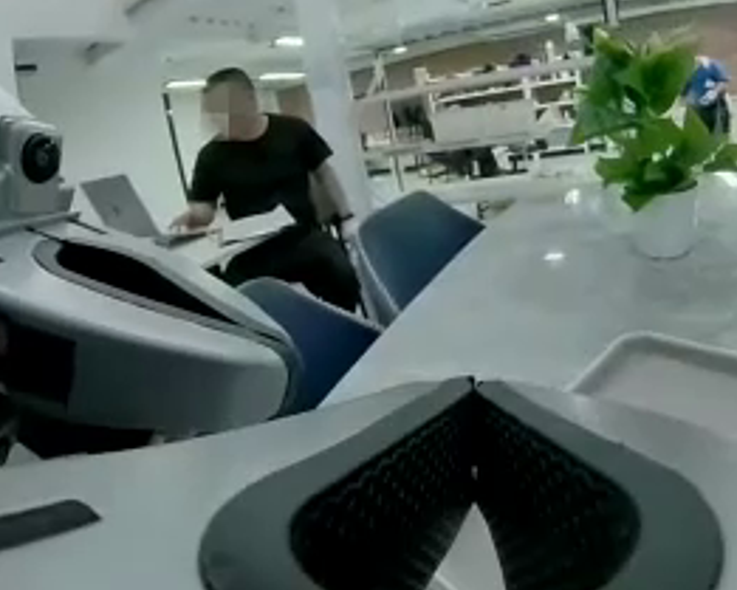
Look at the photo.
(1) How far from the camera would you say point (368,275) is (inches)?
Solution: 28.9
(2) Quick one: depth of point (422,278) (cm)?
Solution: 78.7
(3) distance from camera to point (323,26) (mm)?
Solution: 2655
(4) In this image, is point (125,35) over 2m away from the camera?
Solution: Yep.
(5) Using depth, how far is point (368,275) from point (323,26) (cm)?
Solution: 267.2
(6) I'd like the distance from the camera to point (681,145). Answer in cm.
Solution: 42.8
